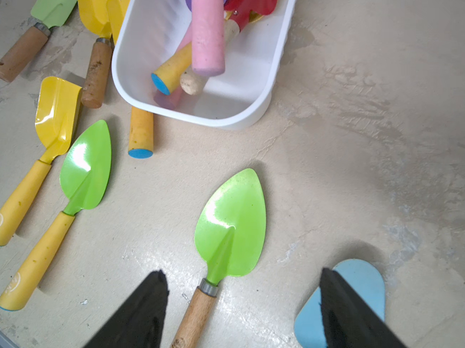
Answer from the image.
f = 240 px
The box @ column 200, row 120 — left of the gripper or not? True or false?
true

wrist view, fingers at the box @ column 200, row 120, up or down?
up

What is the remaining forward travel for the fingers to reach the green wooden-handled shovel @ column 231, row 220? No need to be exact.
132 mm

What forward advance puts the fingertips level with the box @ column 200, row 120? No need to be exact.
139 mm

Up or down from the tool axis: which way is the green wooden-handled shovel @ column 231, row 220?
down

